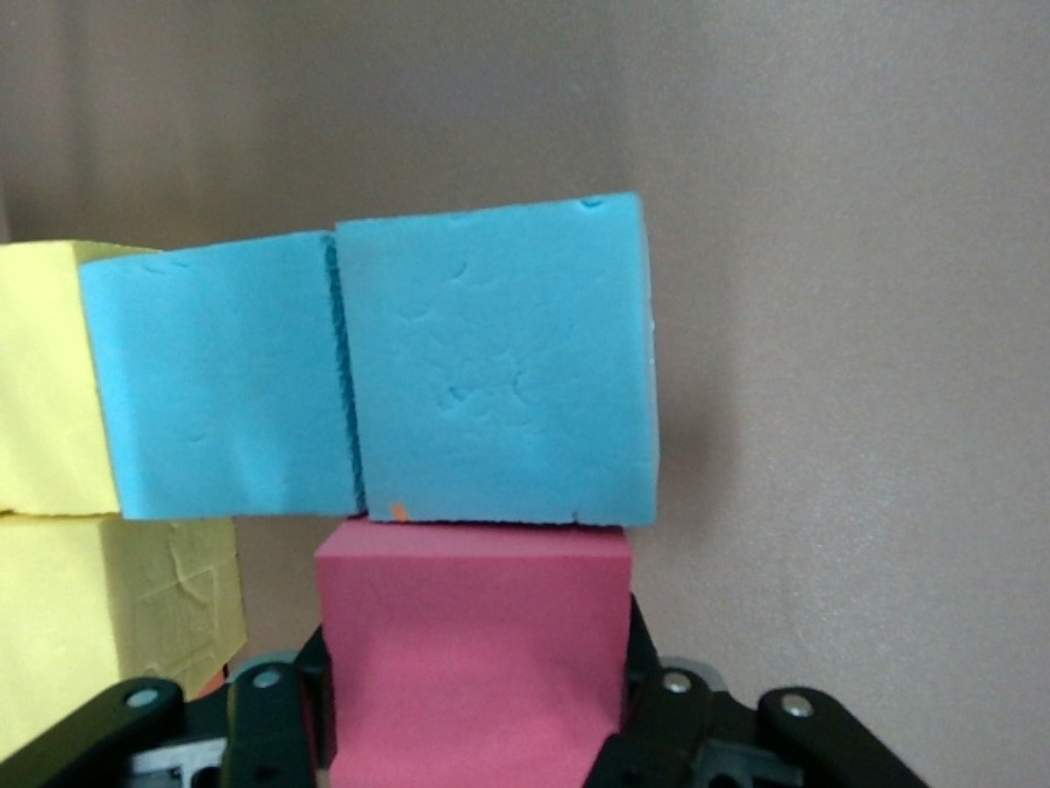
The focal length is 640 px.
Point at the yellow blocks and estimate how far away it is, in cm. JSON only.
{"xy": [66, 494], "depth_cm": 14.6}
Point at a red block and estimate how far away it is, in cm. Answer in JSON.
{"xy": [473, 650], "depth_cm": 12.1}
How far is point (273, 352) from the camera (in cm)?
12.9
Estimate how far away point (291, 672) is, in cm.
11.6
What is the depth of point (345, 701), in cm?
12.4
